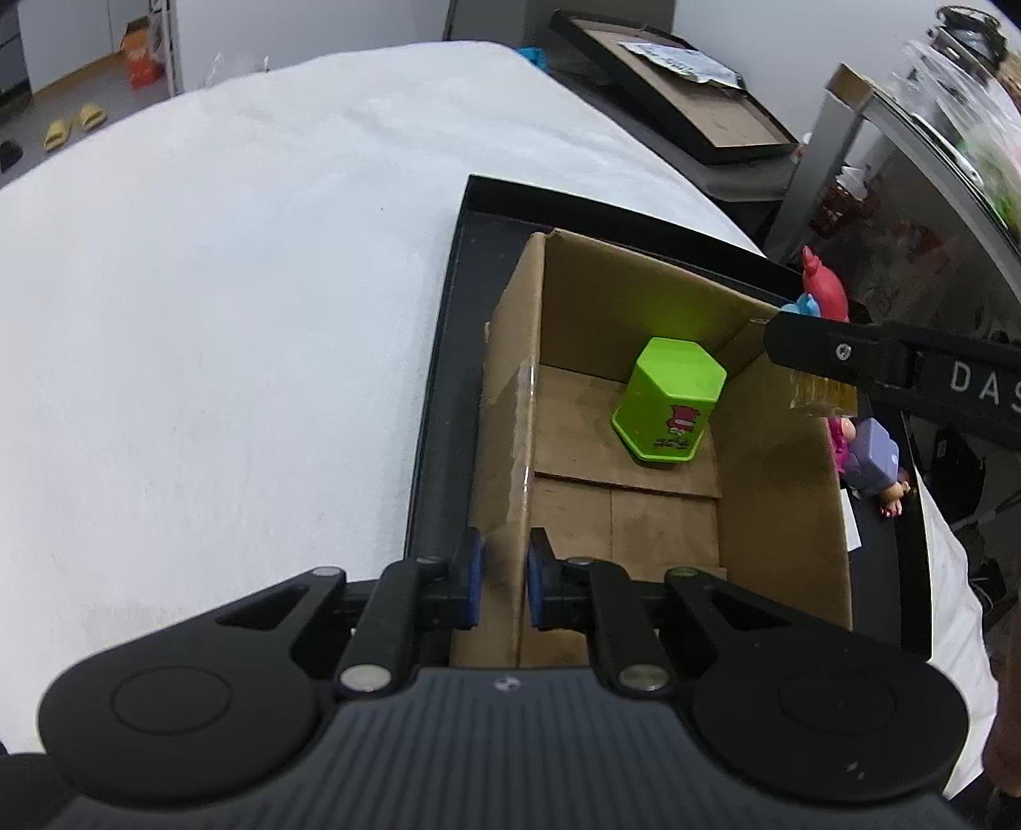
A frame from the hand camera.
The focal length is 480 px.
> Please, the length of the green hexagonal container? Roughly is fine.
70 mm
> Which is the closer of the two, the pink toy @ column 820, row 281 or the cardboard box @ column 753, row 508?
the pink toy
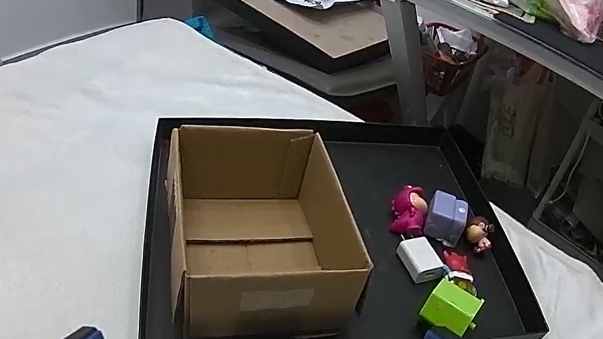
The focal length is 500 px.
> Which is the closer of the two, the black tray @ column 373, row 157 or the cardboard box @ column 268, row 254?
the cardboard box
